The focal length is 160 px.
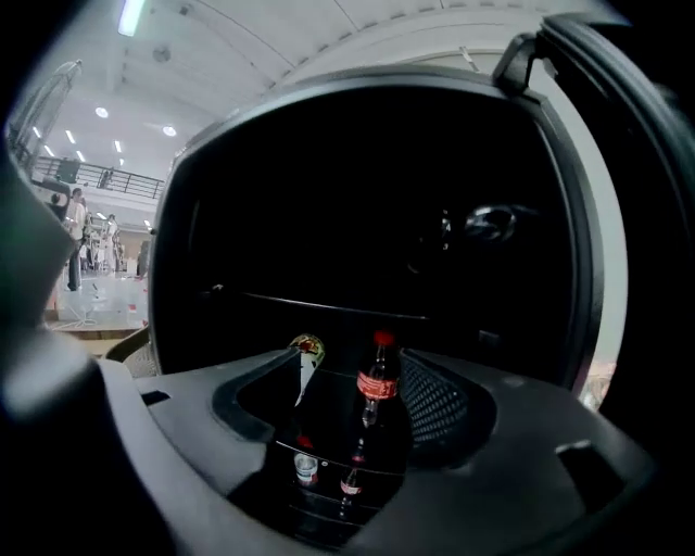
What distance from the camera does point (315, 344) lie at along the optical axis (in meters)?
0.345

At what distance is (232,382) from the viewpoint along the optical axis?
0.045m

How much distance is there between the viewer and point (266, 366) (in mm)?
63

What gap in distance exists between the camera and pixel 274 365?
0.220ft

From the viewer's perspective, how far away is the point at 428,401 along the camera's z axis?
2.49 inches

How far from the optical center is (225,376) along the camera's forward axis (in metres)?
0.047
